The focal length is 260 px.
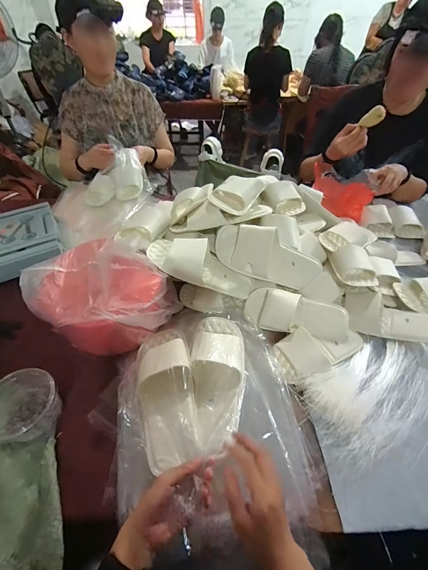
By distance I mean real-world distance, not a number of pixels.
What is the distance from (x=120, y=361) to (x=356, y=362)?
0.496m

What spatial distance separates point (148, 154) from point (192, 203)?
0.488 m

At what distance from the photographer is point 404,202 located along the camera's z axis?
0.950 m

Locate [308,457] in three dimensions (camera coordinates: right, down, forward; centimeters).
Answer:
(15.9, 28.9, 43.5)

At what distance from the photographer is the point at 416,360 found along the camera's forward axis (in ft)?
1.786

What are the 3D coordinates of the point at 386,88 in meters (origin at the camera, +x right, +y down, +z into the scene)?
(0.552, -0.629, 0.833)

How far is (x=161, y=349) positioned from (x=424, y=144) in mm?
1131

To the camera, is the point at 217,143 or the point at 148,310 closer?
the point at 148,310

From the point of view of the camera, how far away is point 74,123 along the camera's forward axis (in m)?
1.018

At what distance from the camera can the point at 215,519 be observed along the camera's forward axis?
0.382 metres

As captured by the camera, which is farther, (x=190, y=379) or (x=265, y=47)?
(x=265, y=47)

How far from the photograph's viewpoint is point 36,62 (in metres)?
2.004

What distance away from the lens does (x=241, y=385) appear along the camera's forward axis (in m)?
0.500

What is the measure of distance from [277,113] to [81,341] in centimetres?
219.2

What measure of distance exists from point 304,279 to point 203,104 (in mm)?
2323

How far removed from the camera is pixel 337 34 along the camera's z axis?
1.712 meters

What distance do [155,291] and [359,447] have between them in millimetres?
469

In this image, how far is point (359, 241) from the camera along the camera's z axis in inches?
27.49

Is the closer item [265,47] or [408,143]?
[408,143]

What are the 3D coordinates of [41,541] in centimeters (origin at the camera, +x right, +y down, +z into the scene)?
(-24.0, 35.8, 36.1)

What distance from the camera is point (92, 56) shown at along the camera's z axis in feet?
2.932

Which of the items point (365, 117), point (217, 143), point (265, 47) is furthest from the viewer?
point (265, 47)

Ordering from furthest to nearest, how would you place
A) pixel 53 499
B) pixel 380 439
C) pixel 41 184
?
pixel 41 184 > pixel 380 439 > pixel 53 499
